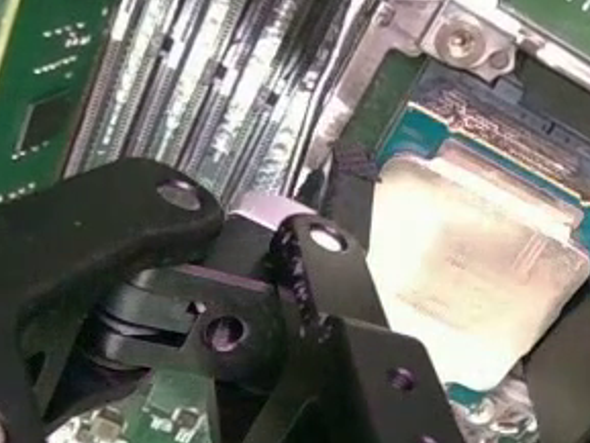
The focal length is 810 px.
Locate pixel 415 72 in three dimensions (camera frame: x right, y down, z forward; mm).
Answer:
(22, -27, 148)

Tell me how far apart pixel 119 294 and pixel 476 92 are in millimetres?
77

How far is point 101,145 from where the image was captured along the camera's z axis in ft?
0.537

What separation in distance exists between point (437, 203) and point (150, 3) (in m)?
0.061

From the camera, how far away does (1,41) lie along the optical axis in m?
0.123

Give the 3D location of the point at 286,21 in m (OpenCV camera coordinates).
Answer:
(-0.001, -0.035, 0.147)

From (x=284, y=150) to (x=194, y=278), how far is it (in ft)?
0.204

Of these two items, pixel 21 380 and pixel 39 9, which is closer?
pixel 21 380

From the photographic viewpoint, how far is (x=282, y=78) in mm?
152

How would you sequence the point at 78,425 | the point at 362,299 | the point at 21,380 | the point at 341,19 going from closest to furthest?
1. the point at 21,380
2. the point at 362,299
3. the point at 341,19
4. the point at 78,425

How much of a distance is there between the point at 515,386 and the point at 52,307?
12.2cm

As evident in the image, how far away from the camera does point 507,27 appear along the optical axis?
0.452 ft

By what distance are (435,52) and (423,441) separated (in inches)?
3.27

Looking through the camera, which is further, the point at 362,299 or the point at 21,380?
the point at 362,299

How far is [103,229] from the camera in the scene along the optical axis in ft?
0.310

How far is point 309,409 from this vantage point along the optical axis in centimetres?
8.8

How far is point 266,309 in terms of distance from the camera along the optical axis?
105mm

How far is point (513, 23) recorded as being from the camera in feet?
0.452

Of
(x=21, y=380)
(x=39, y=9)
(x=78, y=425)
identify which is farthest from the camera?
(x=78, y=425)

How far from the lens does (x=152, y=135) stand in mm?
162

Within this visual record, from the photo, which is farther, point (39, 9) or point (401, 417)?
point (39, 9)

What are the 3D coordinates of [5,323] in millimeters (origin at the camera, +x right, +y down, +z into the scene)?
(-25, 9, 75)
